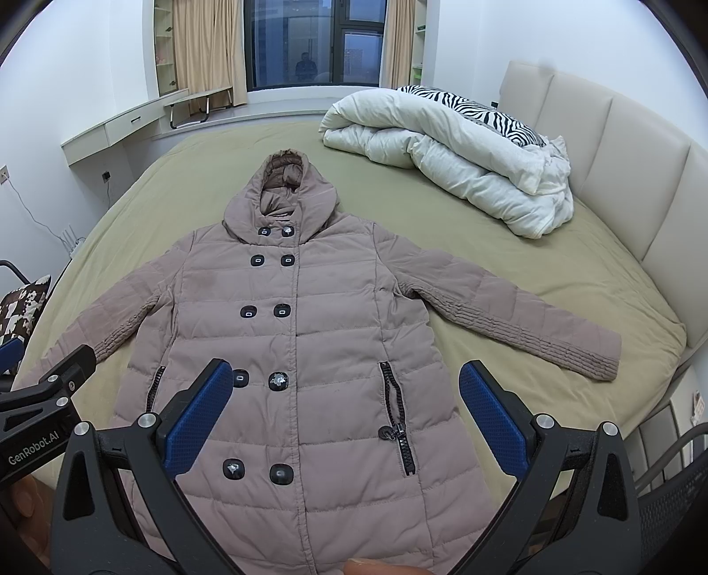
<question>distance from camera to point (x=509, y=484)?
Options: 8.8 inches | 4.0 inches</question>
<answer>8.8 inches</answer>
<question>What's the depth of point (x=414, y=61) in this frame?
Options: 23.3 inches | 52.7 inches | 35.0 inches | 79.3 inches</question>
<answer>79.3 inches</answer>
<question>Tell me how far into the scene the zebra-print pillow at (x=478, y=111) sits, measured from the camera.
Options: 26.3 inches | 12.1 inches</question>
<answer>26.3 inches</answer>
<question>How far does point (x=417, y=245) lie from the point of view of this shot?
Options: 21.2 inches | 12.3 inches</question>
<answer>21.2 inches</answer>
